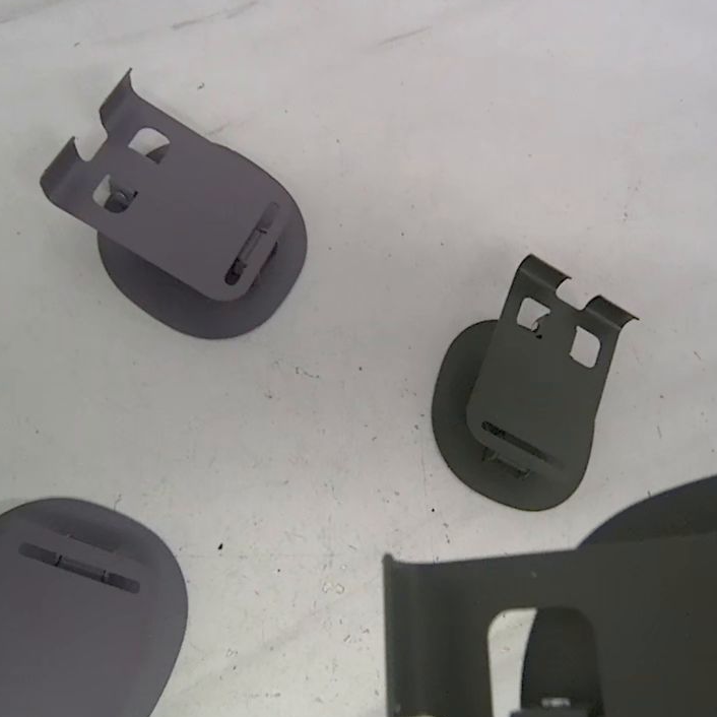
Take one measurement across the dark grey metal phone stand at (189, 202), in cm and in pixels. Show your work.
True span ≈ 7.1 cm
Edge pixels: (121, 292), (230, 149)
Apparent span = √((230 - 121)² + (292 - 149)²) = 180 px
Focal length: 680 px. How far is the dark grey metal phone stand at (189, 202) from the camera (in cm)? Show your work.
Distance = focal length × true span / apparent span = 680 × 7.1 / 180 = 26.8 cm
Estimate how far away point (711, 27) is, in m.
0.43
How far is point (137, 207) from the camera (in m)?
0.27
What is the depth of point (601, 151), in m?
0.37
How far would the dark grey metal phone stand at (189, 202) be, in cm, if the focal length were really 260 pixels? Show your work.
Distance = focal length × true span / apparent span = 260 × 7.1 / 180 = 10.3 cm
